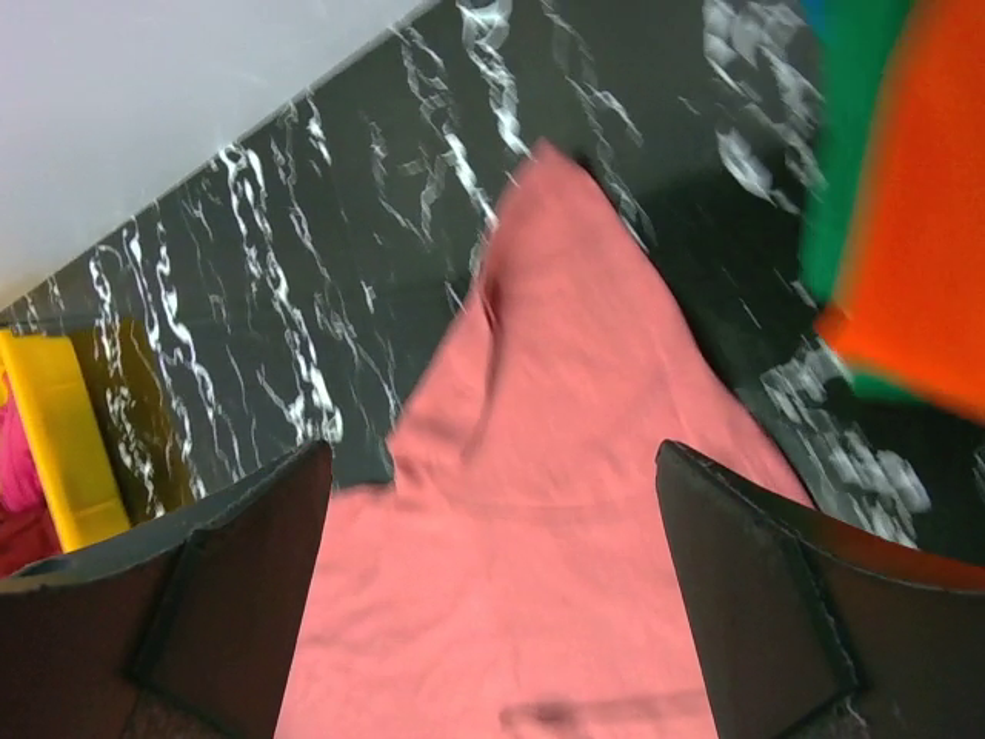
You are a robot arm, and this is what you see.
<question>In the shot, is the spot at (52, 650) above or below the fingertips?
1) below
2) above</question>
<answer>1)</answer>
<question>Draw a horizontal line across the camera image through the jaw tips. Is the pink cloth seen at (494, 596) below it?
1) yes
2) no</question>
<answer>1)</answer>
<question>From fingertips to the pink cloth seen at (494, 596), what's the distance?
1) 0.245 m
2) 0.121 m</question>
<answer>1)</answer>
